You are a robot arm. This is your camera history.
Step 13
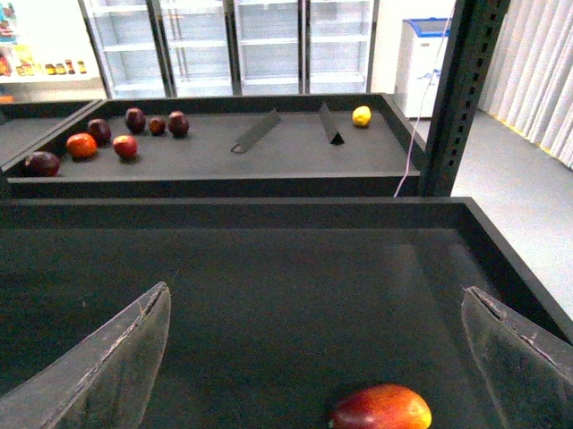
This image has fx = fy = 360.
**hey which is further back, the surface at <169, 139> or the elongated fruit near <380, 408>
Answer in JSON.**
{"answer": "surface at <169, 139>"}

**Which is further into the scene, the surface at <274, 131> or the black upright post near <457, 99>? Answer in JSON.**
{"answer": "surface at <274, 131>"}

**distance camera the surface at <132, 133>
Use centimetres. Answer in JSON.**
{"answer_cm": 129.3}

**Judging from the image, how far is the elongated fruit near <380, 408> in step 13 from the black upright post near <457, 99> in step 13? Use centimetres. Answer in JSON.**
{"answer_cm": 55.2}

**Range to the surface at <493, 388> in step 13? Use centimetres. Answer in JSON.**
{"answer_cm": 8.5}

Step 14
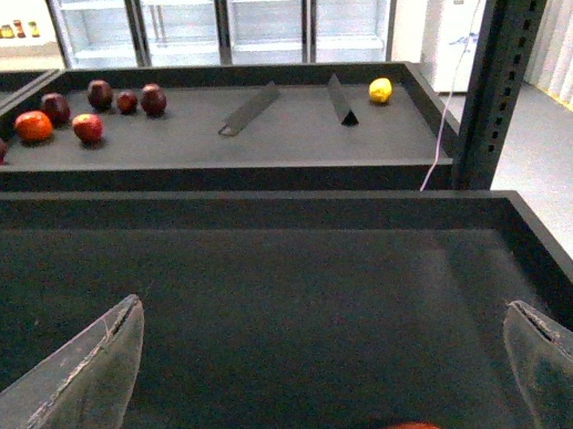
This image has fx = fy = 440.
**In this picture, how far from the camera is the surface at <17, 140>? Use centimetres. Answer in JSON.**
{"answer_cm": 113.1}

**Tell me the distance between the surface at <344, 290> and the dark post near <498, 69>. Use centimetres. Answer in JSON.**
{"answer_cm": 40.9}

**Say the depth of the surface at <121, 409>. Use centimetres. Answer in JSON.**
{"answer_cm": 8.9}

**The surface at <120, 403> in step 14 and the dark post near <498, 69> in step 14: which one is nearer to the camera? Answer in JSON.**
{"answer": "surface at <120, 403> in step 14"}

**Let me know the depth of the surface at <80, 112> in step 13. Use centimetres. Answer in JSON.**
{"answer_cm": 127.7}

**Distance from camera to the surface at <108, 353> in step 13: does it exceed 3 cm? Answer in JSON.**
{"answer": true}

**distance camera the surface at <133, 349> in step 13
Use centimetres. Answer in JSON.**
{"answer_cm": 7.8}

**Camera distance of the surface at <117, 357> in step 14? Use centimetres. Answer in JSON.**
{"answer_cm": 8.4}

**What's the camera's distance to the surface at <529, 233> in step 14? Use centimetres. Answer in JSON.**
{"answer_cm": 69.4}

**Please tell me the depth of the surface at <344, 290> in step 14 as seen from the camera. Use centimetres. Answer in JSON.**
{"answer_cm": 67.3}

